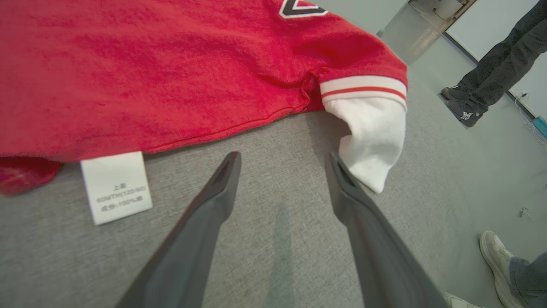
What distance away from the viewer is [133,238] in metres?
0.103

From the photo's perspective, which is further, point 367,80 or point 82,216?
point 367,80

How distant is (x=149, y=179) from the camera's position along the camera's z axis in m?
0.119

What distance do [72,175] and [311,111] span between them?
18.6 cm

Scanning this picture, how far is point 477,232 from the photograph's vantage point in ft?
0.879

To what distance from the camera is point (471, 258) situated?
0.242 meters

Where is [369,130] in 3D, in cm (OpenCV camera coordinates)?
(7.4, -1.3, 15.9)

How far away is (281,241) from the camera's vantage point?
135mm

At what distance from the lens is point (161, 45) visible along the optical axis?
12.8 centimetres

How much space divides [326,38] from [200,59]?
0.105 metres

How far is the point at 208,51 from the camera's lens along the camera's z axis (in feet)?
0.478

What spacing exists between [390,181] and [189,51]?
0.220 meters

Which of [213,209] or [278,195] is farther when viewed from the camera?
[278,195]

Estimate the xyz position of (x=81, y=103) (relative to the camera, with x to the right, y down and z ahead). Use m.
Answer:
(-0.102, -0.023, 0.107)

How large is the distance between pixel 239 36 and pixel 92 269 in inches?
6.46

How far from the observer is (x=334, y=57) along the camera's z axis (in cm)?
18.3

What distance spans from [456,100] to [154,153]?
5.844 feet

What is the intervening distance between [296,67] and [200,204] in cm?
15.2

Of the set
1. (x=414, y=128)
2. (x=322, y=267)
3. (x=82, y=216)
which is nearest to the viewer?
(x=82, y=216)

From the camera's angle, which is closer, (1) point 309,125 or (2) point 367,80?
(2) point 367,80

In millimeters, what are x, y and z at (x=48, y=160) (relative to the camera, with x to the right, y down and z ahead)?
(-112, 7, 99)

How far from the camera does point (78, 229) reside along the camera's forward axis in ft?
0.311

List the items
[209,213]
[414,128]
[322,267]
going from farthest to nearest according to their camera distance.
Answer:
[414,128]
[322,267]
[209,213]
